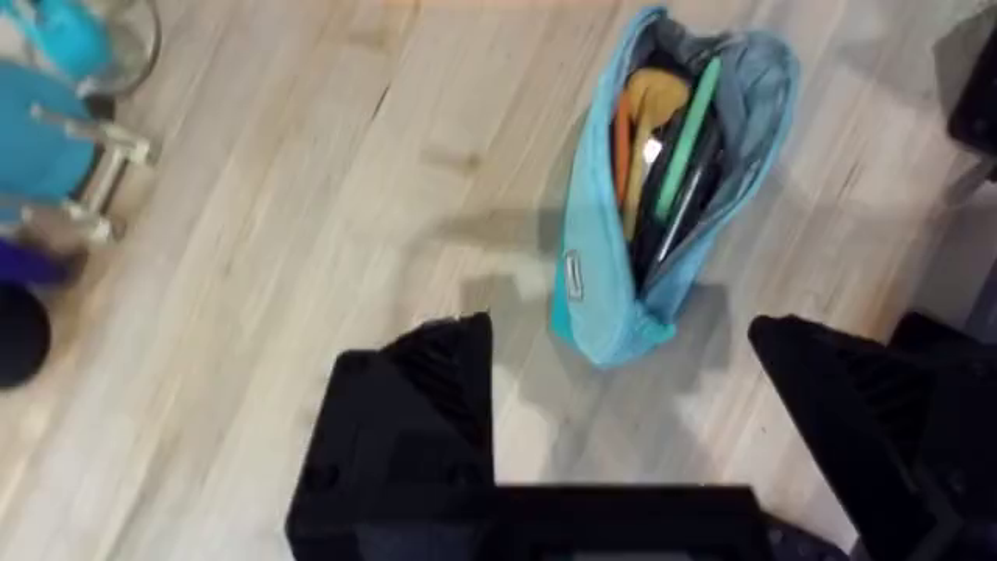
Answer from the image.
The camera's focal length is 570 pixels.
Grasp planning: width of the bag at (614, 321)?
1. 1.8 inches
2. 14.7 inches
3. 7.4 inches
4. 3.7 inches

4

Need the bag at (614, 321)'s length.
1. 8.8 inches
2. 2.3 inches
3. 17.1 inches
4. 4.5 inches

1

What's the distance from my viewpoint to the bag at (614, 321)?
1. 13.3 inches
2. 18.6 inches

1

